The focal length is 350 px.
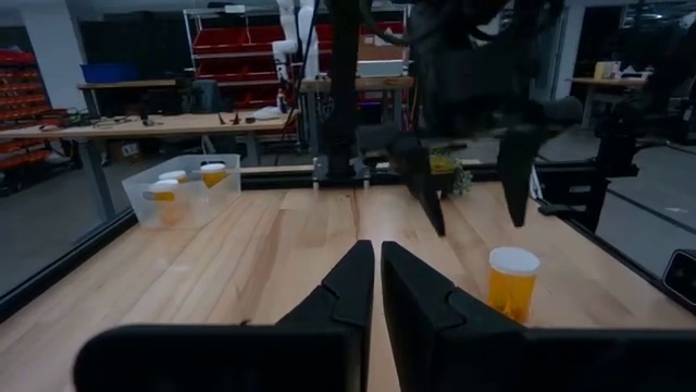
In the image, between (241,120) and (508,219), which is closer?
(508,219)

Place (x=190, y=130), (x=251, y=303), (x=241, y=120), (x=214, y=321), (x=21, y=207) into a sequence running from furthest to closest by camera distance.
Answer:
(x=21, y=207) > (x=241, y=120) > (x=190, y=130) > (x=251, y=303) > (x=214, y=321)

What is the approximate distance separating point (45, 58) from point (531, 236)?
4729 millimetres

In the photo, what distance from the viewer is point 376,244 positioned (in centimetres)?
51.2

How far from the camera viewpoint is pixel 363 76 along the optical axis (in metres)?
2.283

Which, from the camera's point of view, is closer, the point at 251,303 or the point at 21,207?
the point at 251,303

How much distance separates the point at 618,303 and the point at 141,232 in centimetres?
67.0

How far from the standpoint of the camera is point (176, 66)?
368.3cm

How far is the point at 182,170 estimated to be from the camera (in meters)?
0.718

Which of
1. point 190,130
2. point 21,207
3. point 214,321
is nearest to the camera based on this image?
point 214,321

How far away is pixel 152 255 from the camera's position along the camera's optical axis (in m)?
0.505

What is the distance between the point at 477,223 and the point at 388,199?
0.178m

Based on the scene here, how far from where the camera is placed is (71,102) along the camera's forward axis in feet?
11.924

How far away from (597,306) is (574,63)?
16.590ft

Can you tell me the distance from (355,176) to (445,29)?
47.4cm

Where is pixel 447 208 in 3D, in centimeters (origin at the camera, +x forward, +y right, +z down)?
(63.0, 17.3, 1.7)

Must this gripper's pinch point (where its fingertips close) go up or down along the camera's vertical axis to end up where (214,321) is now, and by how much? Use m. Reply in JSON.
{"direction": "down", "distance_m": 0.110}

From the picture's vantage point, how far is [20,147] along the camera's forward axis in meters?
3.185

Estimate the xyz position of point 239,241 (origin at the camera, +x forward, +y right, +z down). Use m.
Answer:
(0.540, -0.170, 0.065)

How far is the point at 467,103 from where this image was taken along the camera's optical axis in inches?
10.62

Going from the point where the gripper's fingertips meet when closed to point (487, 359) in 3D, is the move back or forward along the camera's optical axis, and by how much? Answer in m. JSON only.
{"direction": "back", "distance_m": 0.066}

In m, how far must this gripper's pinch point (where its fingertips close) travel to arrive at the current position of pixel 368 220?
0.482

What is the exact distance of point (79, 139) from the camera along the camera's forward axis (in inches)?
82.75

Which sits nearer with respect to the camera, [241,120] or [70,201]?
[241,120]

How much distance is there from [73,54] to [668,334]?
4737 millimetres

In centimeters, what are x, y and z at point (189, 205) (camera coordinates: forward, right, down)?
(58.4, -26.8, 1.1)

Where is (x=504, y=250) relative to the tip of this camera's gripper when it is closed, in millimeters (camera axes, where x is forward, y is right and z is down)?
(244, 144, 33)
